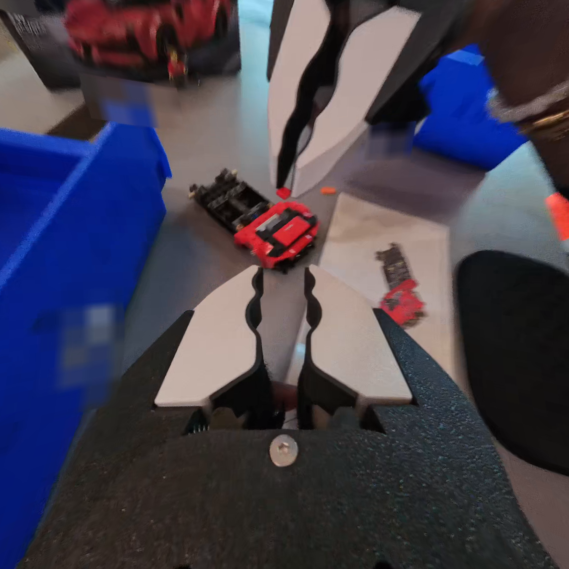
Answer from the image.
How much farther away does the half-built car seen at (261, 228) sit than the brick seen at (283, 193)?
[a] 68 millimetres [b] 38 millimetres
[a] 68 millimetres

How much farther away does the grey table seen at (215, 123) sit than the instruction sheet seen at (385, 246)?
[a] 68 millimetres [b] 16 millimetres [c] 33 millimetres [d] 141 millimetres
[a] 68 millimetres

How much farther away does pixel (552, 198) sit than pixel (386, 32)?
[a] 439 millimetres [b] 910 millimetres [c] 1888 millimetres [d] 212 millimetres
[d] 212 millimetres

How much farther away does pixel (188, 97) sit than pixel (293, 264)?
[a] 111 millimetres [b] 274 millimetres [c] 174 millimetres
[a] 111 millimetres

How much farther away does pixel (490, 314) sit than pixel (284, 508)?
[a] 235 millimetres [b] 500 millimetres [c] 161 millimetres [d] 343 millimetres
[c] 161 millimetres

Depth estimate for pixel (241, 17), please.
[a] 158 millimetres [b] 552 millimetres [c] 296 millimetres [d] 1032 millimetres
[d] 1032 millimetres

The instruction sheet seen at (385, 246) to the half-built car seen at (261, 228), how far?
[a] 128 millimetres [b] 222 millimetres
[a] 128 millimetres

